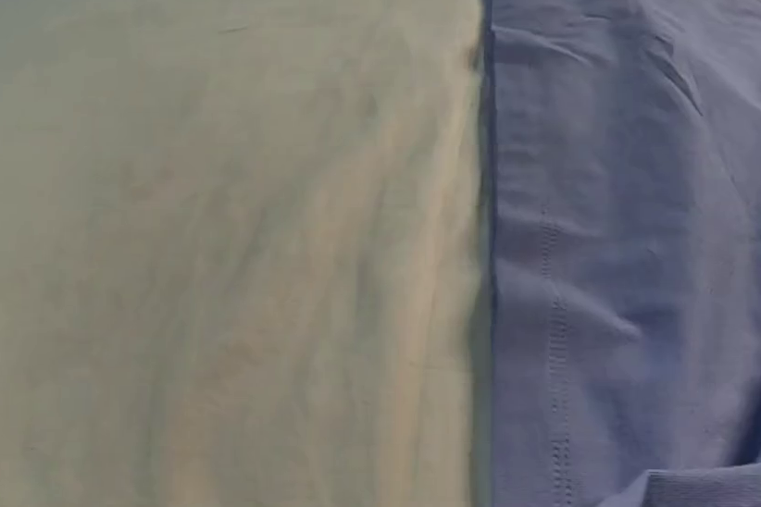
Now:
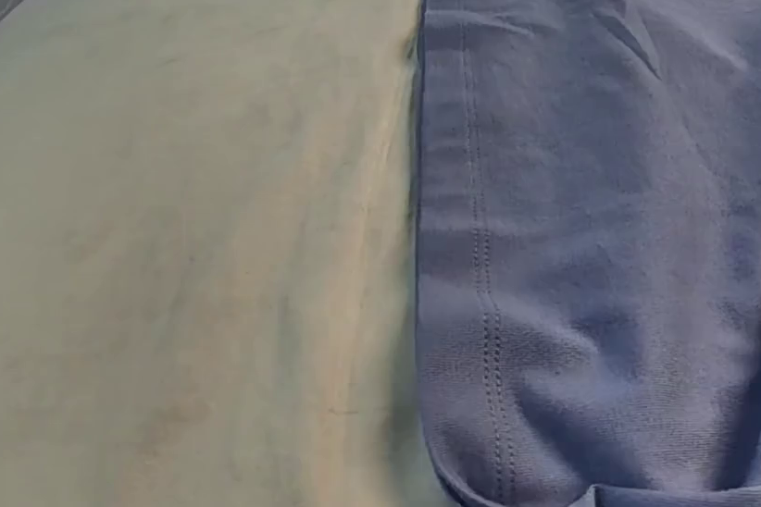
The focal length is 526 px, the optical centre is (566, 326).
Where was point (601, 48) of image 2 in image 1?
[651, 84]
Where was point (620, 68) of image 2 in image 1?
[668, 104]
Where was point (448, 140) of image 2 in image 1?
[517, 144]
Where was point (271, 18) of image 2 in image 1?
[338, 8]
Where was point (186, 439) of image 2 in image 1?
[254, 377]
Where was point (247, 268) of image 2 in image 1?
[324, 230]
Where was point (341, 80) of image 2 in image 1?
[412, 76]
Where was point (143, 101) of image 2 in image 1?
[206, 63]
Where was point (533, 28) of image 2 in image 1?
[591, 57]
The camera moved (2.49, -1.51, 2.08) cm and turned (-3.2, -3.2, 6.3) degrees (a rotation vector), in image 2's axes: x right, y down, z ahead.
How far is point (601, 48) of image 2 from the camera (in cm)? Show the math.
Same point in image 1: (651, 84)
Lens distortion: too large to triangulate
Estimated depth ≈ 20.3 cm
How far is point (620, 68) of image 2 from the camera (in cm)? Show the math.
Same point in image 1: (668, 104)
Lens distortion: too large to triangulate
Estimated depth ≈ 19.6 cm
